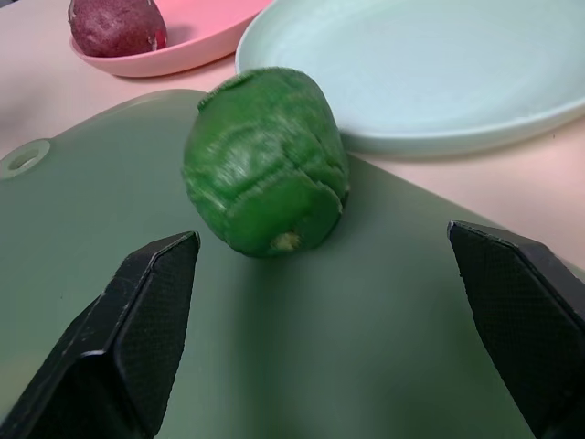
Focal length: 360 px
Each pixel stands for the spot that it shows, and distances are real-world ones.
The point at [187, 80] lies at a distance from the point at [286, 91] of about 0.161 meters.
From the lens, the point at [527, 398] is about 0.068 meters away.
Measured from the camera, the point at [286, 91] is 0.111 meters away.
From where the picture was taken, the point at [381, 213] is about 0.135 meters away.
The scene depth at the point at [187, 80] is 0.245 meters.
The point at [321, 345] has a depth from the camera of 0.110 meters.
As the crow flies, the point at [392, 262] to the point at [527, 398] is 0.057 meters.
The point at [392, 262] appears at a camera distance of 0.121 meters.
